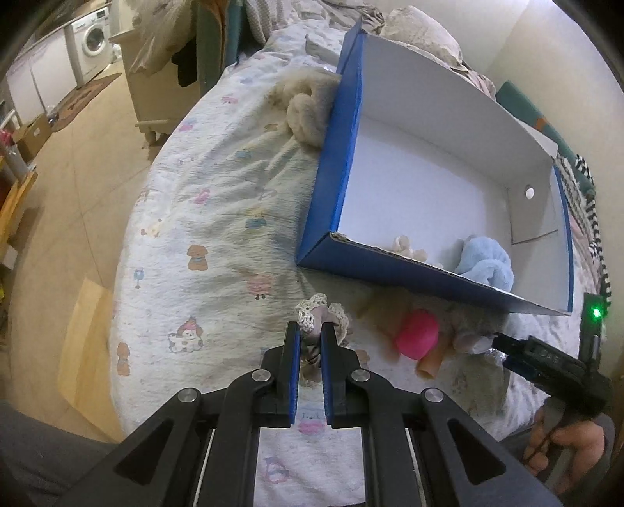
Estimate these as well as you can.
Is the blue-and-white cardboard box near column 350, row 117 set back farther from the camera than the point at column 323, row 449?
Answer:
No.
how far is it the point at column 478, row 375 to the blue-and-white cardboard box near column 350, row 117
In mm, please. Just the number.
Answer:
301
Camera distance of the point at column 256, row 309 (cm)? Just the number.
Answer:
19.4
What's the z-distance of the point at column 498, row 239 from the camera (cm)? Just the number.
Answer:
28.0
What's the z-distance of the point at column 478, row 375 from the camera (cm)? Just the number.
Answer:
21.4
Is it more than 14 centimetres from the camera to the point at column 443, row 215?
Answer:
Yes.
